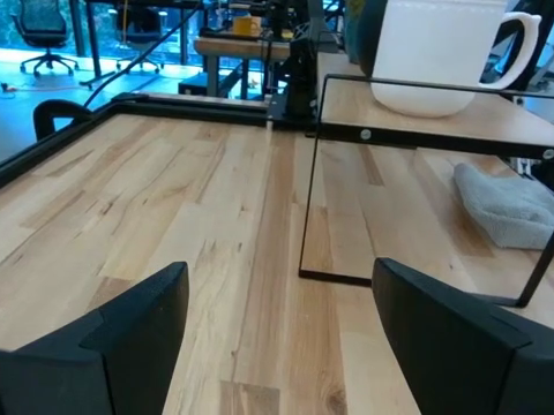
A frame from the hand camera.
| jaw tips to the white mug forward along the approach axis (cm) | 21.3 |
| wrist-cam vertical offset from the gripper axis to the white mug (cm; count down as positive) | -8.4 |
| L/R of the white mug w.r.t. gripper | right |
